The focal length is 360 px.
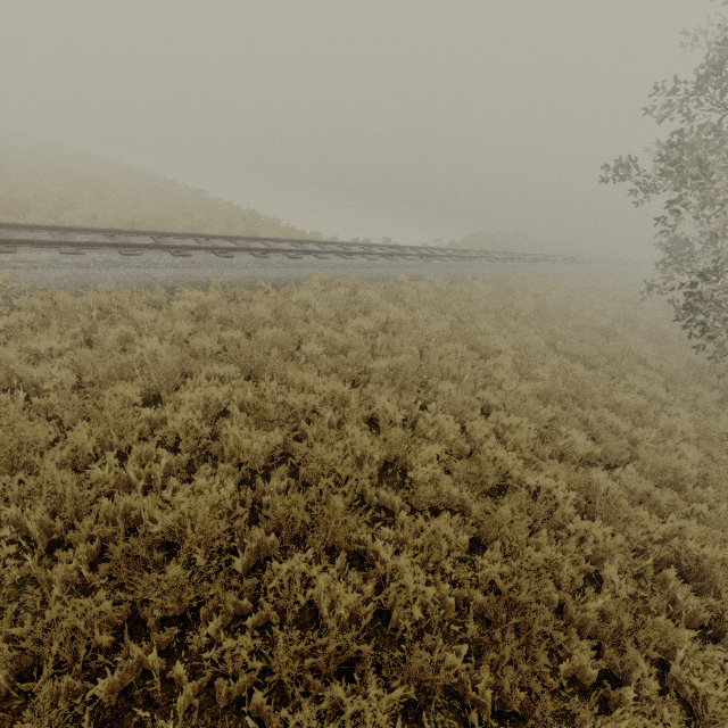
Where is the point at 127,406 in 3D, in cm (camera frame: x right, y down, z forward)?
(-333, 60, 513)

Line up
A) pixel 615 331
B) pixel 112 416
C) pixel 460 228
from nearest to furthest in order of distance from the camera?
1. pixel 112 416
2. pixel 615 331
3. pixel 460 228

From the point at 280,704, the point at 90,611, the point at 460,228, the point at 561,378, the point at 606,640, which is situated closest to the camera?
the point at 90,611

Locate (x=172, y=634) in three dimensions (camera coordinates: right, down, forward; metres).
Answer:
(-1.52, 2.14, 2.88)

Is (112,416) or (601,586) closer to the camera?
(601,586)

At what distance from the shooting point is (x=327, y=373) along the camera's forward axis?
7.13m

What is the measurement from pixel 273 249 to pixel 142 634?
11.2 m

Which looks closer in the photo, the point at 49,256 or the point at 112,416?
the point at 112,416

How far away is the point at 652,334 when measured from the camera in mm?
13336

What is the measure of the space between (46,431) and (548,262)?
29777 mm

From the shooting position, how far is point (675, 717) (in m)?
2.97

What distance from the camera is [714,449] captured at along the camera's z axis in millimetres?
6891

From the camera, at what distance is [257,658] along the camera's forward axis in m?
3.04

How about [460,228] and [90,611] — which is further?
[460,228]

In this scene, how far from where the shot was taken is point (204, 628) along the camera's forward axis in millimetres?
3031

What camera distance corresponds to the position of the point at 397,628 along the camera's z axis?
345 centimetres

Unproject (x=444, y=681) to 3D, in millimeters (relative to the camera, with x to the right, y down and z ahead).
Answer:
(651, 2583, 2957)

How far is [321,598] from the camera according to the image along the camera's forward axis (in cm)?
320

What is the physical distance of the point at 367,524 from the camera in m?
4.41
